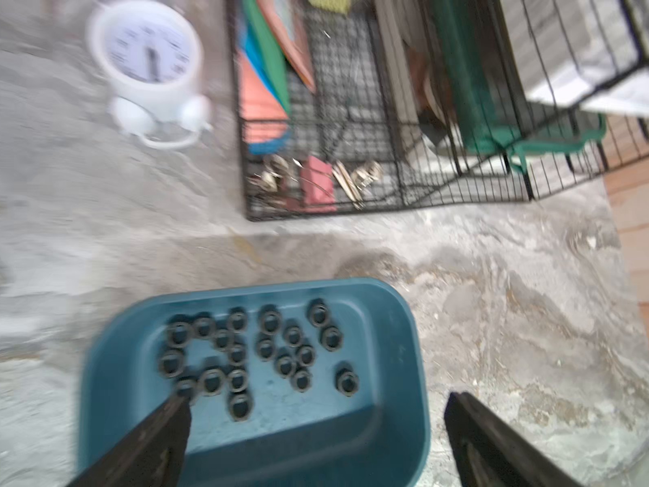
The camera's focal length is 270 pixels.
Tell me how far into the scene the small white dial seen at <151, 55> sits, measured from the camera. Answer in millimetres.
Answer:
Looks like 246 mm.
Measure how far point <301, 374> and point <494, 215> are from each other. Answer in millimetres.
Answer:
Looks like 315 mm.
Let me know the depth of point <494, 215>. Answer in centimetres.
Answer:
37.3 cm from the camera.
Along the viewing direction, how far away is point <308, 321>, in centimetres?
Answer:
Depth: 27.0 cm.
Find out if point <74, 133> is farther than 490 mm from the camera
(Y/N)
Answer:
N
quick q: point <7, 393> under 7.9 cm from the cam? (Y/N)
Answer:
N
